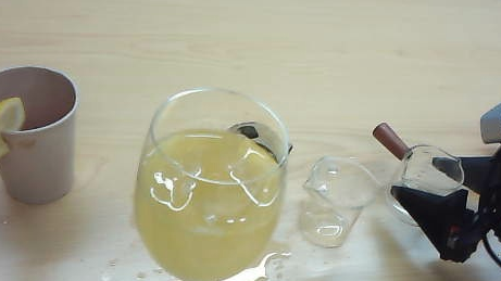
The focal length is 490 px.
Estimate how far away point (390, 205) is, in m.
0.506
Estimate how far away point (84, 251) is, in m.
0.395
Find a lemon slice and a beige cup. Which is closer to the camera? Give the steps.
Lemon slice: at (7, 116), depth: about 33.2 cm
Beige cup: at (36, 171), depth: about 38.0 cm
Depths: 33.2 < 38.0
Answer: lemon slice
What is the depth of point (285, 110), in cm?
57.3
